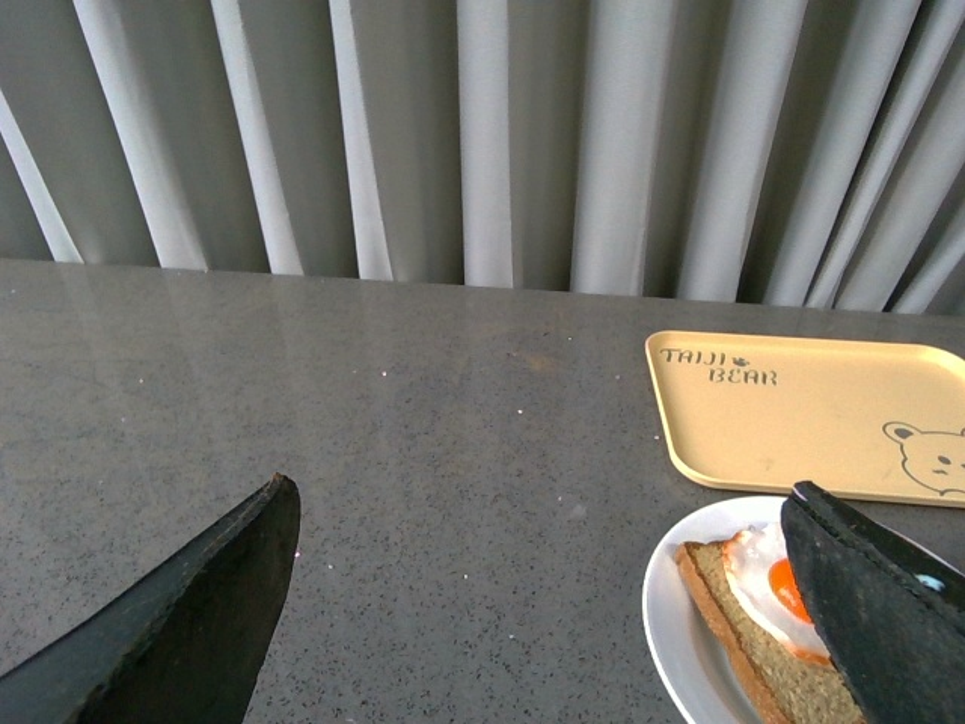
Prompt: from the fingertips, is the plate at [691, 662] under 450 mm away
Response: yes

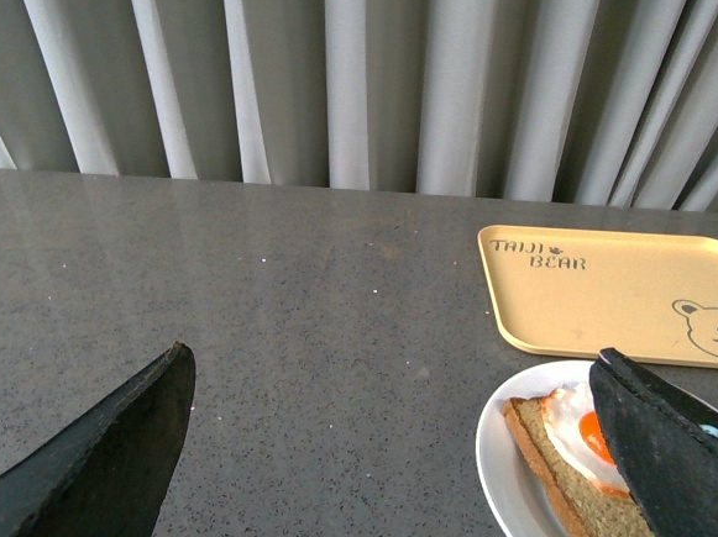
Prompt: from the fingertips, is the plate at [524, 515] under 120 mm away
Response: no

